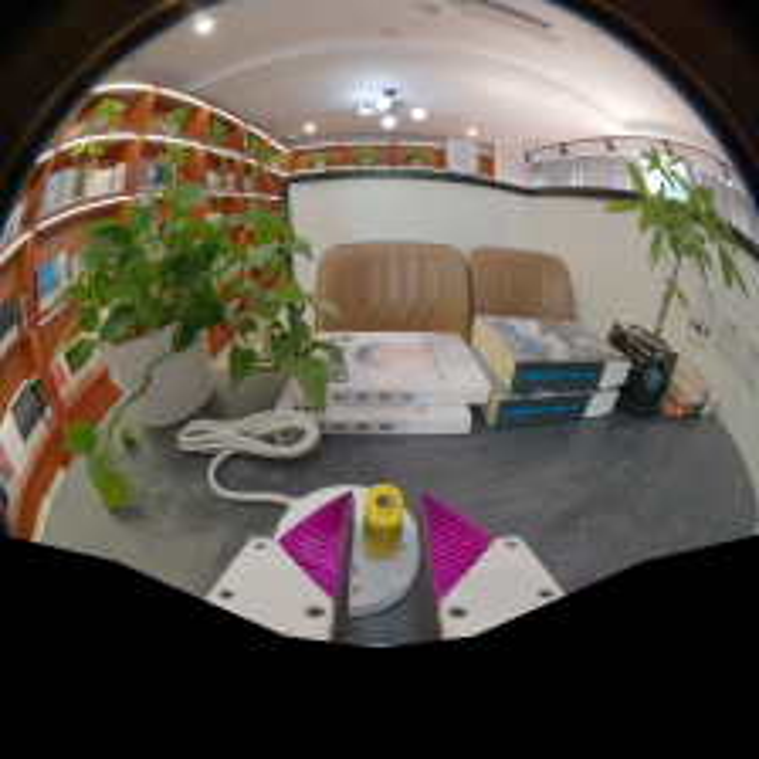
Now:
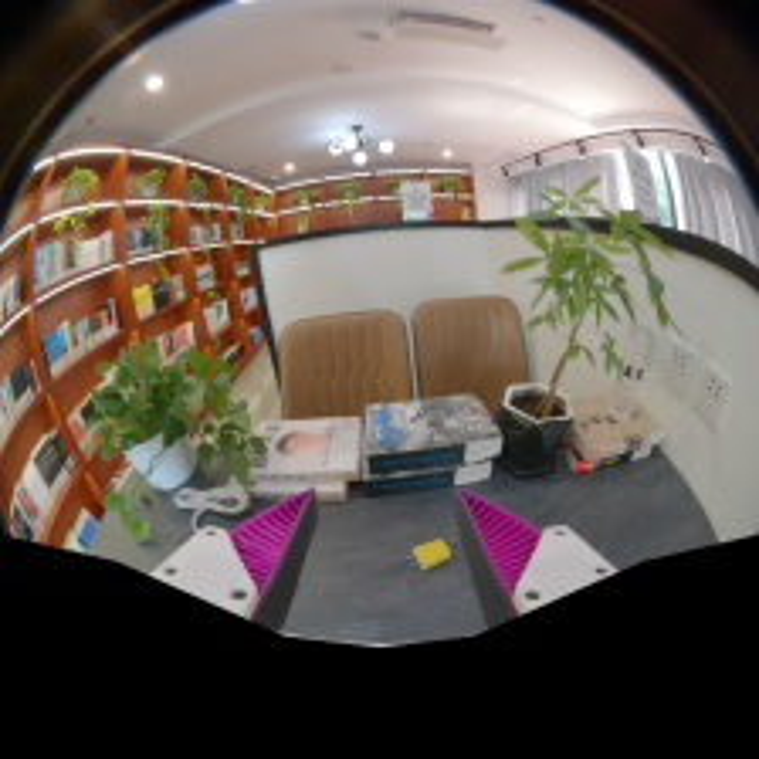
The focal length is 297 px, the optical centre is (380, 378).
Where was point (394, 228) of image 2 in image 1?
[438, 179]
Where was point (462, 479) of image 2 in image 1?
[592, 410]
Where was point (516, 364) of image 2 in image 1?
hidden
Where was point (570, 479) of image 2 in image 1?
[668, 422]
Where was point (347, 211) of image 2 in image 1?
hidden
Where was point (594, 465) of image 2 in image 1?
[681, 412]
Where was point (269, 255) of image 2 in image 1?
[300, 191]
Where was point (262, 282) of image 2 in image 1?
[290, 218]
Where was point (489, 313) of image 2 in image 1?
[542, 271]
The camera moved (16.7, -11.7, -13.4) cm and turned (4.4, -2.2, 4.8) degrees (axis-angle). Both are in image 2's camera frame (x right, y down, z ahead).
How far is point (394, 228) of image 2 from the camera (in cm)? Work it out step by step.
Same point in image 1: (438, 179)
Lens distortion: too large to triangulate
Estimated depth ≈ 127.6 cm
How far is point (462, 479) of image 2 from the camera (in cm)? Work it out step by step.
Same point in image 1: (592, 410)
Lens distortion: too large to triangulate
Estimated depth ≈ 43.9 cm
